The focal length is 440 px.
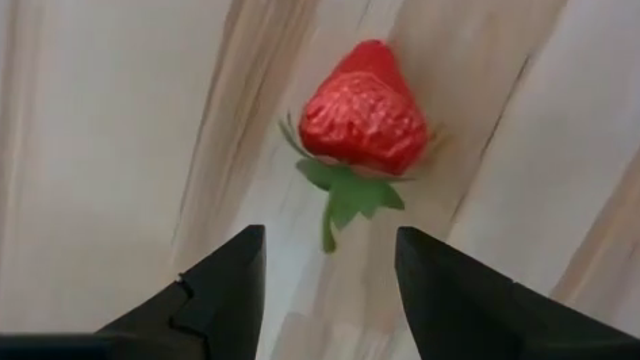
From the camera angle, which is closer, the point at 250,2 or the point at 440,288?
the point at 440,288

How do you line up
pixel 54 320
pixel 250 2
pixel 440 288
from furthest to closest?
pixel 54 320 → pixel 250 2 → pixel 440 288

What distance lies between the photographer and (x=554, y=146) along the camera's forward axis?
14.1 cm

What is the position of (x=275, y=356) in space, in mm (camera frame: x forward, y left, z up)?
(166, 17, -67)

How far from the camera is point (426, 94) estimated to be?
0.131 meters

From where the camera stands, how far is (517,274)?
160 millimetres

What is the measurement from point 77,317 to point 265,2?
0.413 ft

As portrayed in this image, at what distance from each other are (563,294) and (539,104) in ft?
0.244

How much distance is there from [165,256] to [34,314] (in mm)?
54

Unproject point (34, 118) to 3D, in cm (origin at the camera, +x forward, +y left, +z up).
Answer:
(12.3, 8.4, 1.8)

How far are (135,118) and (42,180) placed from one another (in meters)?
0.037

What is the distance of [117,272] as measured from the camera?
146 millimetres

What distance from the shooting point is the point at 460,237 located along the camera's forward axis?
0.152 metres

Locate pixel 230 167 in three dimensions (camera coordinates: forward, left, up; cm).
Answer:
(13.4, 2.8, 0.4)

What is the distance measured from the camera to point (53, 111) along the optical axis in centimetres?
12.2

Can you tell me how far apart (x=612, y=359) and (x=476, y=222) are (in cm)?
10.7

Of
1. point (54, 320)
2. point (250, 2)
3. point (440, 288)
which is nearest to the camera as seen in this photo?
point (440, 288)

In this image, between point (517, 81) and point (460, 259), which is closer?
point (460, 259)

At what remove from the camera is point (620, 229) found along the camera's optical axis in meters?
0.156

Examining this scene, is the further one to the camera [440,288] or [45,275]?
[45,275]

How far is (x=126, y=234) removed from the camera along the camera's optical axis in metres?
0.140

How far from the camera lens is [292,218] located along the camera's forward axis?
0.470 feet

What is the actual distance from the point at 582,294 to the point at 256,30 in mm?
148
